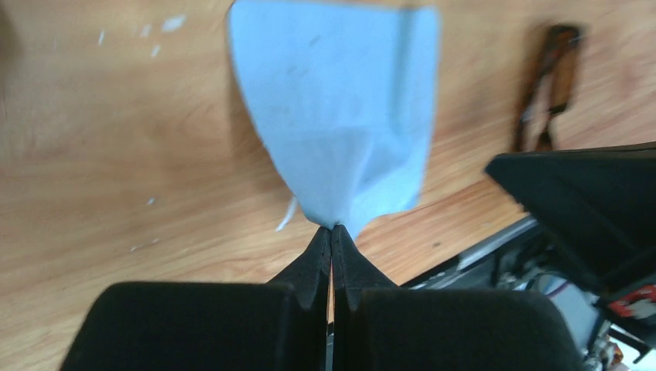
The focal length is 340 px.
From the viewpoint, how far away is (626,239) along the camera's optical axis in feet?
0.519

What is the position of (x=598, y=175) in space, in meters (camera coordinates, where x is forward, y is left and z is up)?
(0.161, -0.129, 0.006)

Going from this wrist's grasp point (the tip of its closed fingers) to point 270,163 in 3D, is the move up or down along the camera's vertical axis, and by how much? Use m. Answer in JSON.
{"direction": "up", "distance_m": 0.032}

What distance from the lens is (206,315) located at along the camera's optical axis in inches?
1.25

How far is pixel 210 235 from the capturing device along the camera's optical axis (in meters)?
0.178

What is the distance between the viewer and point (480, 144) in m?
0.264

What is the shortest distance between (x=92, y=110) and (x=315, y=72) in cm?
10.0

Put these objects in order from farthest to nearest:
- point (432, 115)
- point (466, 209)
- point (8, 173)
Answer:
point (466, 209) → point (432, 115) → point (8, 173)

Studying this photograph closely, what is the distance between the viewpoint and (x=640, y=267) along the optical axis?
14.8 centimetres

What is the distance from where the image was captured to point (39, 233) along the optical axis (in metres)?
0.139

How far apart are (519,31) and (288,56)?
180 millimetres

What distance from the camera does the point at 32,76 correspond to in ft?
0.394

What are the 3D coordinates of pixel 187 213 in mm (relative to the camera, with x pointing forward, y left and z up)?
(168, 74, -12)

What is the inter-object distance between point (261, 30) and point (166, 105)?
0.178 ft

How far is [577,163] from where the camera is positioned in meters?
0.165

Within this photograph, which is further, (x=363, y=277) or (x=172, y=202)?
(x=172, y=202)

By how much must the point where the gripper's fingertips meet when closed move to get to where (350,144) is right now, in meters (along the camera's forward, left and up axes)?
(0.044, -0.010, 0.044)

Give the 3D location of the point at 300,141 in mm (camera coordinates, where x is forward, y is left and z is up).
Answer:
(180, 18, 25)

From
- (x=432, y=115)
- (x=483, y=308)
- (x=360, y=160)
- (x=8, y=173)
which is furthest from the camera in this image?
(x=432, y=115)

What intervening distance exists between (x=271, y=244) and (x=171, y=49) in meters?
0.115

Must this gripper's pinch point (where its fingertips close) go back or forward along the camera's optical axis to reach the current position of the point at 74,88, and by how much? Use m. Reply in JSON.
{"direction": "back", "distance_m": 0.022}

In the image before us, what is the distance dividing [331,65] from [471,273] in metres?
0.262

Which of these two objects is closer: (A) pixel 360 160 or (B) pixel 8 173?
(B) pixel 8 173

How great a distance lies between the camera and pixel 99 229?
15.0 cm

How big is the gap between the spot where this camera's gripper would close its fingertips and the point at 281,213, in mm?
56

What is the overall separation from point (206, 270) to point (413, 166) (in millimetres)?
146

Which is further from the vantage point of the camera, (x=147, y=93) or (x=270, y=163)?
(x=270, y=163)
